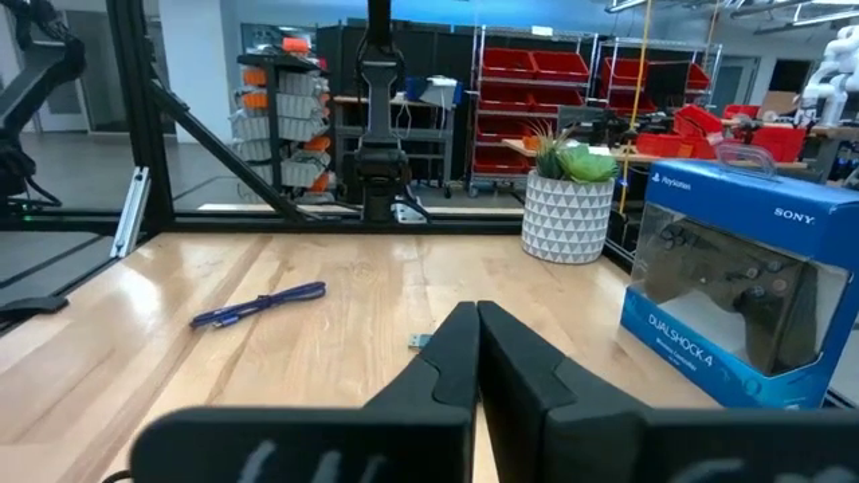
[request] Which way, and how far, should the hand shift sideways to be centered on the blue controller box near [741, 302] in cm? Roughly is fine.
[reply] right 24 centimetres
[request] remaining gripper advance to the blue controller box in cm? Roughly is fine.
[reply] 22 centimetres
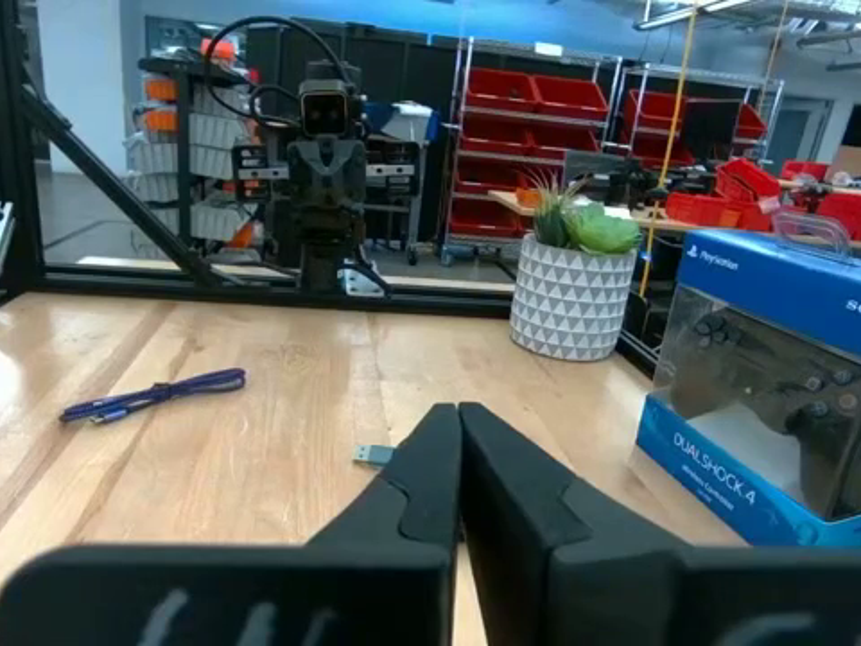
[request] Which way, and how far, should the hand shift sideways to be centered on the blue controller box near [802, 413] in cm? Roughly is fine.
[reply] right 24 centimetres
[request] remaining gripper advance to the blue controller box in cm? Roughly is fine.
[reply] 21 centimetres
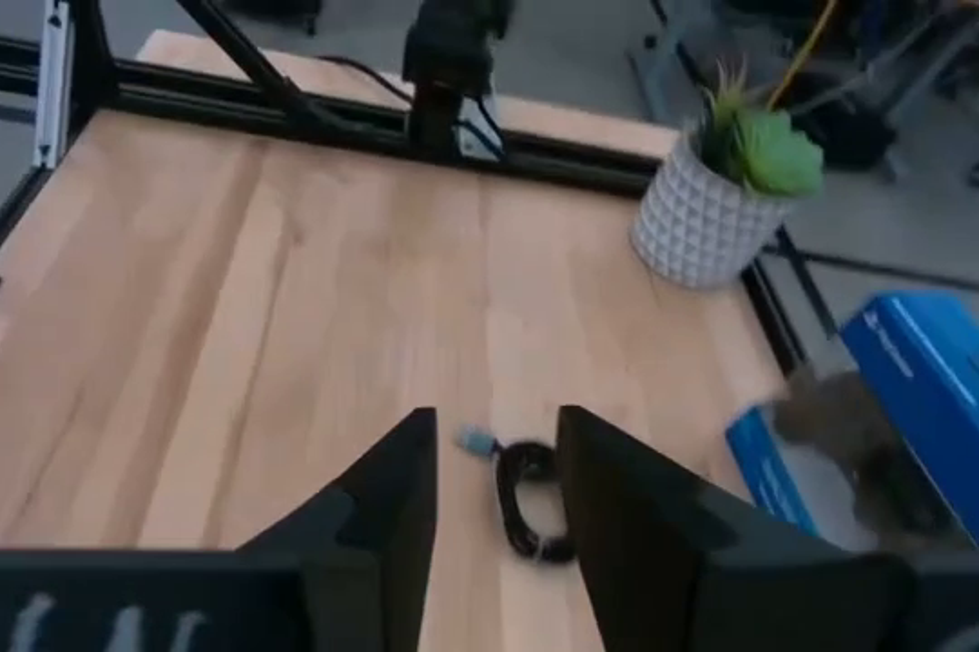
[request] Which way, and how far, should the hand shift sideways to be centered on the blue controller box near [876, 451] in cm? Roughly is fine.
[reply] right 27 centimetres
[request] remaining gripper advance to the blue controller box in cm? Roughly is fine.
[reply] 23 centimetres
